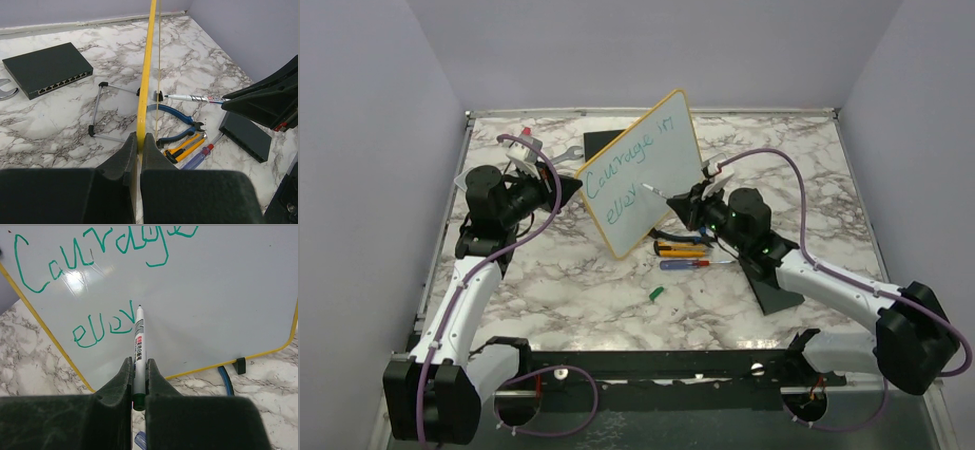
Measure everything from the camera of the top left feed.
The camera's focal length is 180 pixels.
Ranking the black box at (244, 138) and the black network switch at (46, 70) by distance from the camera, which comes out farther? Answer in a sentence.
Depth comparison of the black box at (244, 138) and the black network switch at (46, 70): the farther is the black box.
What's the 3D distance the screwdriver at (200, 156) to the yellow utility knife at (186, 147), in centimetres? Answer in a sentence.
distance from the screwdriver at (200, 156) to the yellow utility knife at (186, 147) is roughly 4.3 centimetres
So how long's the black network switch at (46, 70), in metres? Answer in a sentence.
Taking its longest dimension, the black network switch at (46, 70) measures about 0.160 metres.
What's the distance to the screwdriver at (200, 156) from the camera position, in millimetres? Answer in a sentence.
The screwdriver at (200, 156) has a depth from the camera of 448 millimetres.
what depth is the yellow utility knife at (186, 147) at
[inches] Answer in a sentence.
Seen from the camera, the yellow utility knife at (186, 147) lies at a depth of 17.5 inches.
